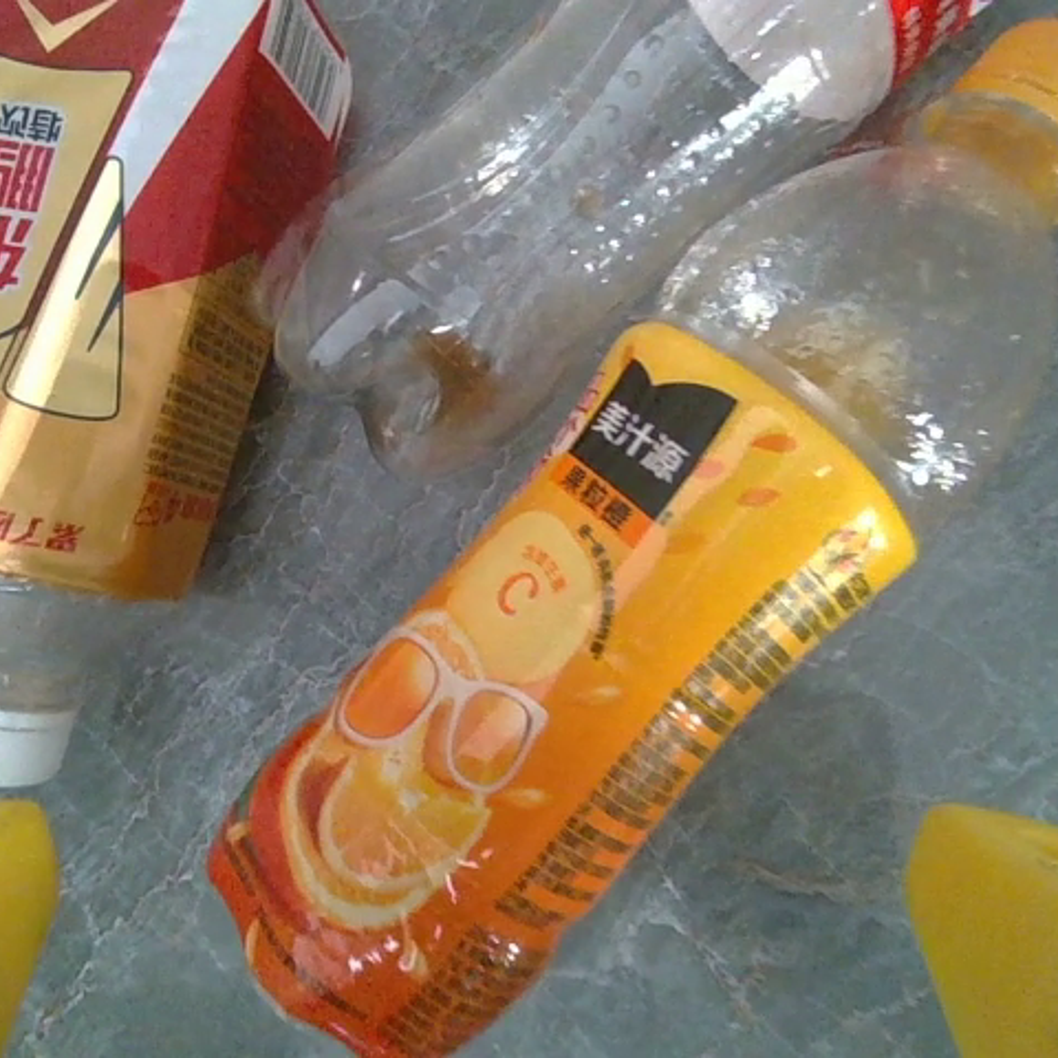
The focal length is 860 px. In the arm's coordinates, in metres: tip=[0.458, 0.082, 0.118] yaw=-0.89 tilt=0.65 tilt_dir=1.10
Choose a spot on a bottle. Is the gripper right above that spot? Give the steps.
Bottle: at (838, 358)
Spot straight below the gripper: (557, 786)
Offset right in the picture ≈ 0.044 m
Offset up in the picture ≈ 0.065 m
Picture right, in the arm's axes = (cos(yaw), sin(yaw)) = (cos(-0.89), sin(-0.89)) = (0.629, -0.777)
Picture up, in the arm's axes = (-sin(yaw), cos(yaw)) = (0.777, 0.629)
Move = offset right · picture right + offset up · picture up = 0.044 · (0.629, -0.777) + 0.065 · (0.777, 0.629) = (0.078, 0.007) m
New position = tip + move = (0.458, 0.082) + (0.078, 0.007) = (0.536, 0.089) m
Length of the move = √(0.078² + 0.007²) = 0.078 m
Lined up (within 0.02 m)? 0.078 ≥ 0.02, so no
